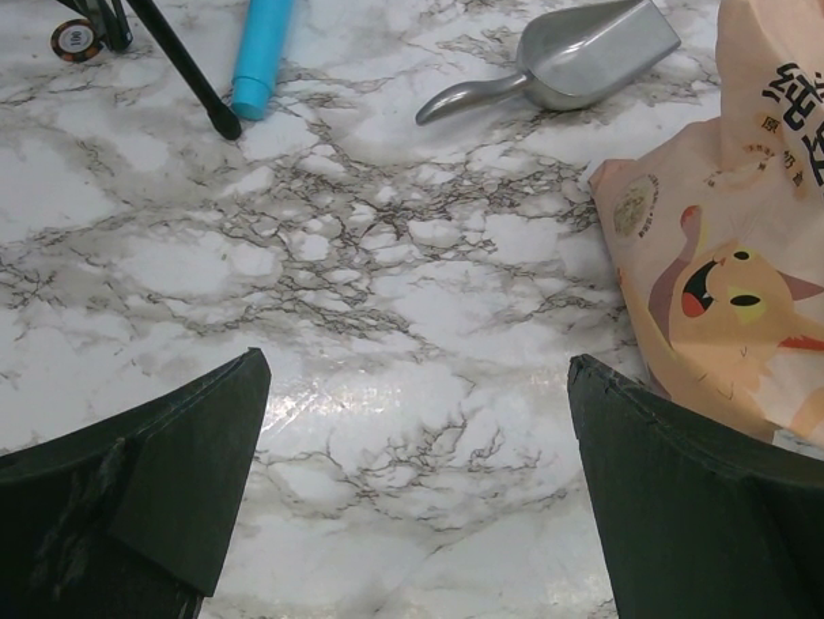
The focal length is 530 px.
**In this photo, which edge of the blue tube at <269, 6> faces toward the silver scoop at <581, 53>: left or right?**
Right

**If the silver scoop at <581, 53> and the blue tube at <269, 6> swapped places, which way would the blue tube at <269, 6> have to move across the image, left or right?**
Right

